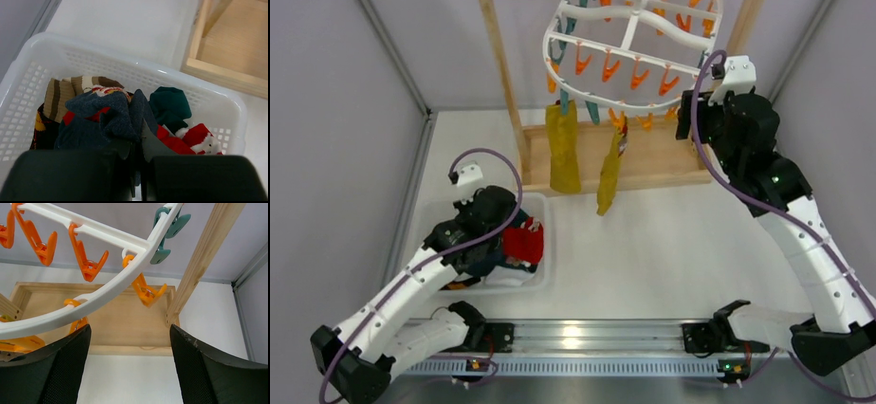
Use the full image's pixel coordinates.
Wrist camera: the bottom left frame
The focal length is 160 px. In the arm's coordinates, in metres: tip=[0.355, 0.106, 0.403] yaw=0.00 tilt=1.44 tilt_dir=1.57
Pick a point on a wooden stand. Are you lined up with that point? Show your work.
Wooden stand: at (125, 324)
Going straight down, the gripper lands at: (129, 383)
Error right in the image: about -0.017 m
Error up in the image: about 0.182 m
Image right, in the arm's axes = (cos(yaw), sin(yaw)) = (cos(0.00), sin(0.00)) = (1.000, 0.000)
Image up, in the arm's axes = (-sin(yaw), cos(yaw)) = (0.000, 1.000)
Move = error right * image right + error up * image up = -0.017 * (1.000, 0.000) + 0.182 * (0.000, 1.000) = (-0.017, 0.182) m
New position = tip + move = (0.355, 0.106) + (-0.017, 0.182) = (0.338, 0.288) m
Distance to move = sqrt((-0.017)^2 + 0.182^2) = 0.183 m
Lined up (within 0.02 m)? 0.183 >= 0.02, so no
